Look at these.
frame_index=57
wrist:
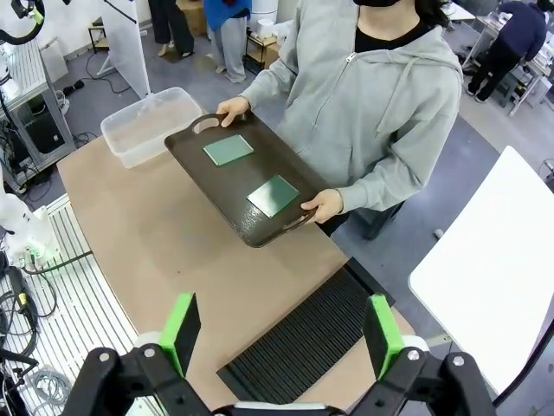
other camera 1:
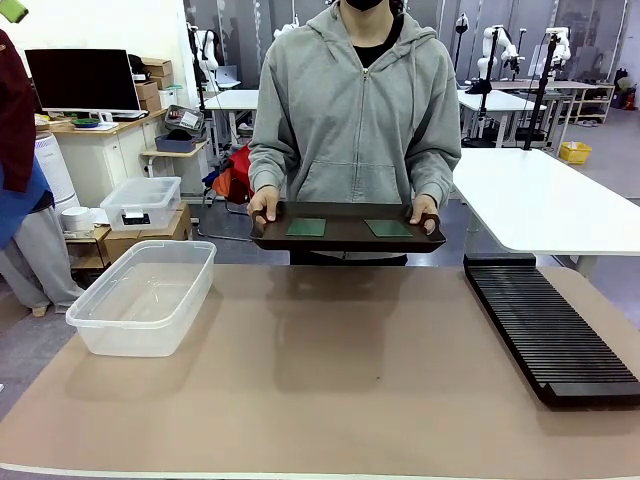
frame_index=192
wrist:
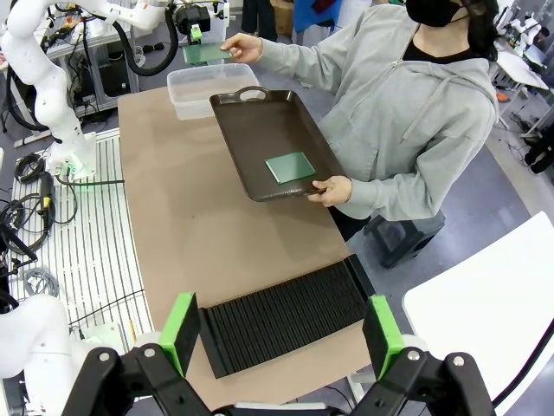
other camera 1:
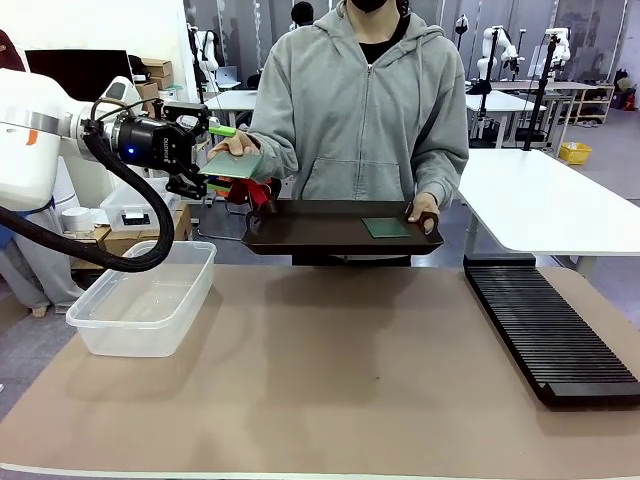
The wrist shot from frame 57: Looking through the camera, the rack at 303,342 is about 73.7 cm away.
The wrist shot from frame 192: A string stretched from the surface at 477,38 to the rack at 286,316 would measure 82.2 cm.
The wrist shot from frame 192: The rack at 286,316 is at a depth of 77.0 cm.
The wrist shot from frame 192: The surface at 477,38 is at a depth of 50.4 cm.
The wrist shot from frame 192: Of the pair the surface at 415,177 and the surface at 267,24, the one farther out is the surface at 267,24.
